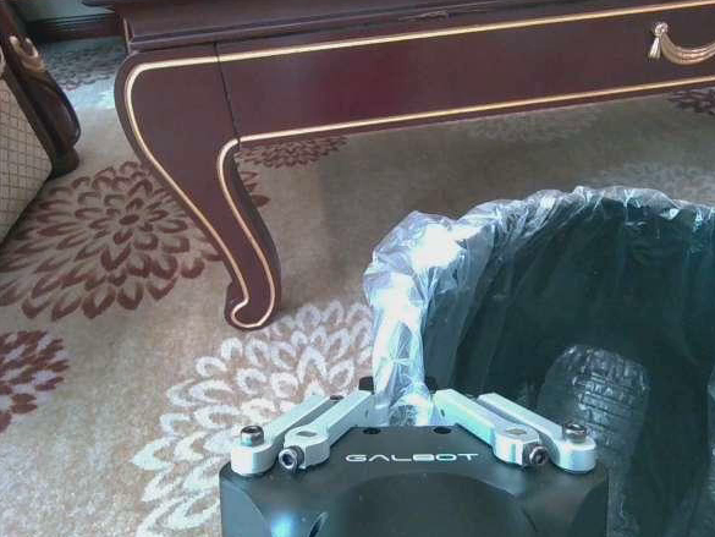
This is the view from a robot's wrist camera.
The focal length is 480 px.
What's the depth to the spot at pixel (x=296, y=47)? 520 millimeters
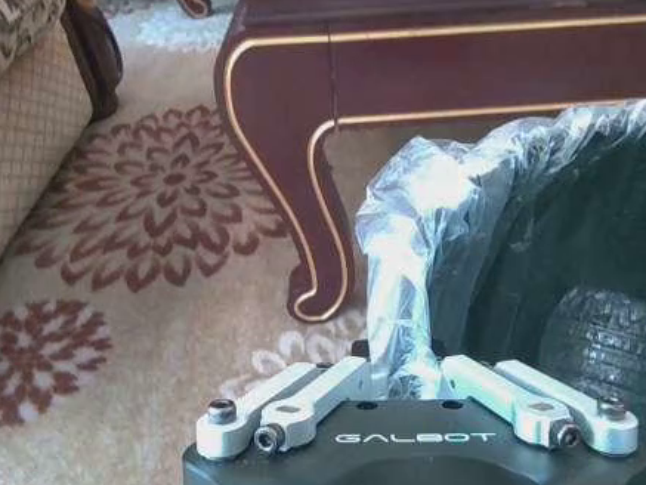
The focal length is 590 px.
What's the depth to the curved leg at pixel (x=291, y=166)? 666 millimeters
